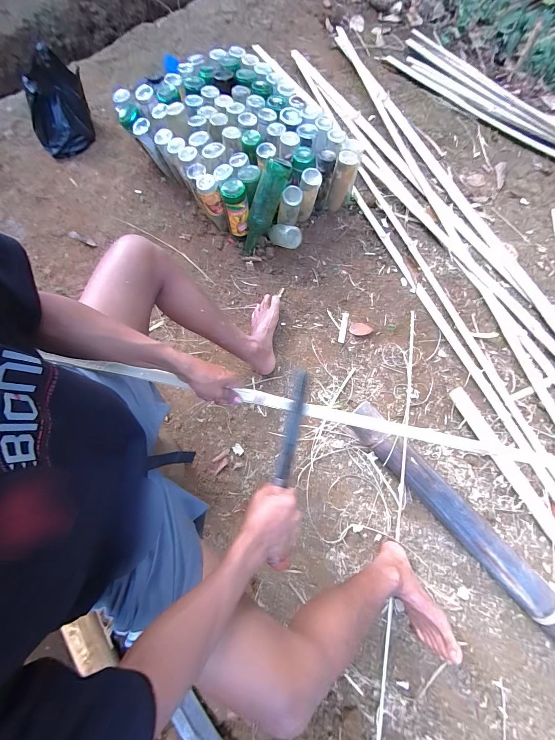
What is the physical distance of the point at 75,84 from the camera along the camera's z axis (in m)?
1.168

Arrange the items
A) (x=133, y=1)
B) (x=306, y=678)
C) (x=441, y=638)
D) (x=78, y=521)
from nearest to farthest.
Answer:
(x=78, y=521)
(x=306, y=678)
(x=441, y=638)
(x=133, y=1)

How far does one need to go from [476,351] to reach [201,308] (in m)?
0.819

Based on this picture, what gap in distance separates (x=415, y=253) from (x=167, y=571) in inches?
43.23

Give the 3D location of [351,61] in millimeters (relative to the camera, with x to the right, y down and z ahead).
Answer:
(328, -1371, 1371)

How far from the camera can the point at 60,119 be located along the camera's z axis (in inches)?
46.05

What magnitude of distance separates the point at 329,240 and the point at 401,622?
109.8 cm

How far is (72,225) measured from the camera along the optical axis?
1111 millimetres

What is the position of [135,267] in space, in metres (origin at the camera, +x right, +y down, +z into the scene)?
(-0.272, -0.198, 0.593)

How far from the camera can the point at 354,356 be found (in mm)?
935

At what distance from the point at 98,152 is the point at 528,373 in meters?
1.751

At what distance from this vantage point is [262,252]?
1.000 meters

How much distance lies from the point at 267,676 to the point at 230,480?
0.447 metres

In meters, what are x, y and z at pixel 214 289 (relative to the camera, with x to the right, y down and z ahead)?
(-0.203, -0.262, 1.004)

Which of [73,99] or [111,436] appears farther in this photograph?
[73,99]

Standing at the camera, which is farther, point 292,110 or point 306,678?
point 292,110

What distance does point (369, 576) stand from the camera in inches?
25.45

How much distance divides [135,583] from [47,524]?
0.763ft

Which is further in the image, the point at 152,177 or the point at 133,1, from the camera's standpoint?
the point at 133,1

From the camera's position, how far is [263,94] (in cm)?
99.8

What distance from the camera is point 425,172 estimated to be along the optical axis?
1.146 m

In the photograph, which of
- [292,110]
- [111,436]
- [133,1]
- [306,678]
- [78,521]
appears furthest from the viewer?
[133,1]

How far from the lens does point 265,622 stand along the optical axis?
47.6 cm
